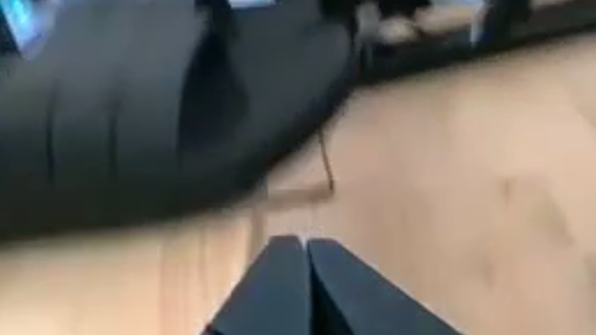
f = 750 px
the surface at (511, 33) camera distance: 66.6 cm.
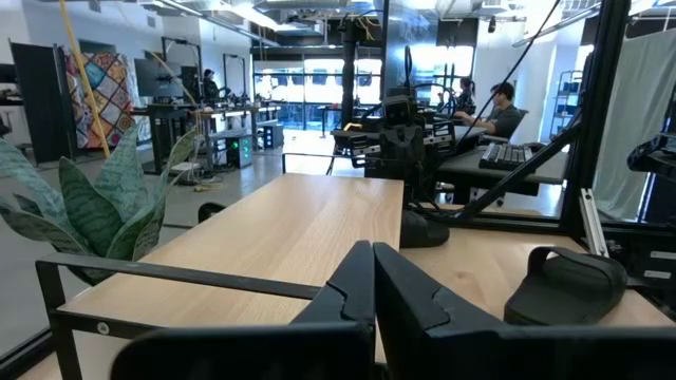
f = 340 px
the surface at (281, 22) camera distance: 424.5 cm.
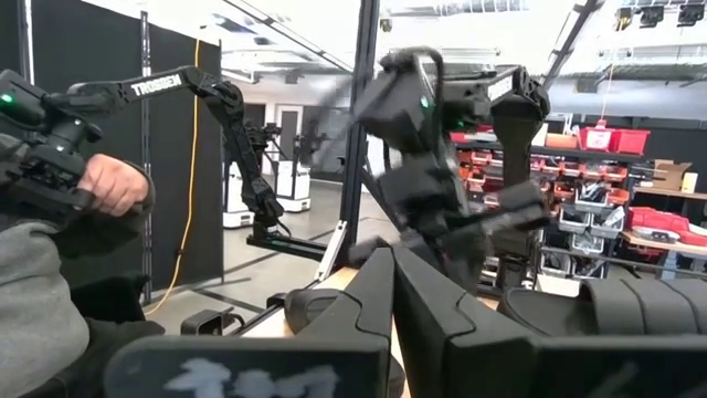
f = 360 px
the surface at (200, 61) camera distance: 203.2 cm.
